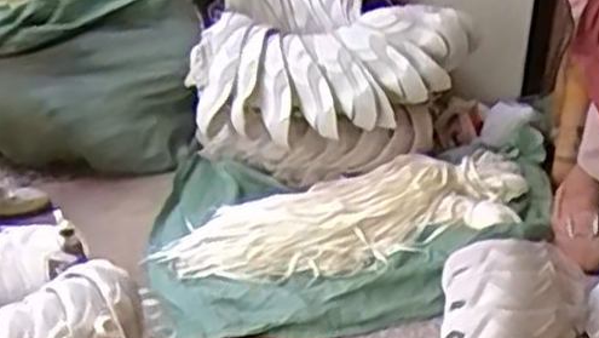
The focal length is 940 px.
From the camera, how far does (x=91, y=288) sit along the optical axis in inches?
43.74

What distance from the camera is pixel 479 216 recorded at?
1490mm

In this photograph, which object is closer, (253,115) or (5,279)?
(5,279)

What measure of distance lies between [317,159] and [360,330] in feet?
1.22

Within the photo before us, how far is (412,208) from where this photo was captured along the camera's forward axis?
4.924 ft

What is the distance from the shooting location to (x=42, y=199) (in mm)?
1830

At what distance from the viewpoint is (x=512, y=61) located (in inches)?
72.05

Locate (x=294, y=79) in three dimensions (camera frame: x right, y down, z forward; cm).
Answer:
(-0.7, -14.4, 152.3)

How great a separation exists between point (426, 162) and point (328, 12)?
315mm

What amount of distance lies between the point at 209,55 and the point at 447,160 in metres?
0.45

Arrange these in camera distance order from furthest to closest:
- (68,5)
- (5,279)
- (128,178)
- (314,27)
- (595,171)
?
(128,178) → (68,5) → (314,27) → (595,171) → (5,279)

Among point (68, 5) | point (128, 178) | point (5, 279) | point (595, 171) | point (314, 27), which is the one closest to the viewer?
point (5, 279)

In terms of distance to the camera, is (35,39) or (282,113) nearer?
(282,113)

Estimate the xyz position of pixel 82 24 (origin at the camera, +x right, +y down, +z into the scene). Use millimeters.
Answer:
(-414, -276, 1850)

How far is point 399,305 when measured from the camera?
4.550 feet

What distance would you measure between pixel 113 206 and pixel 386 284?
0.66 metres

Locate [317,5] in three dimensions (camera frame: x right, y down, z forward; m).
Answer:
(0.032, -0.282, 1.641)

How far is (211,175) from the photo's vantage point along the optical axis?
65.70 inches

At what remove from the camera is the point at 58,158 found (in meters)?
2.06

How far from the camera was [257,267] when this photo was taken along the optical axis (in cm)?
146.1

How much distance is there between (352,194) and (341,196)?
1.8 cm

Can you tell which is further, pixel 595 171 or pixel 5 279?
pixel 595 171

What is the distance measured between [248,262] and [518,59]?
71.8cm
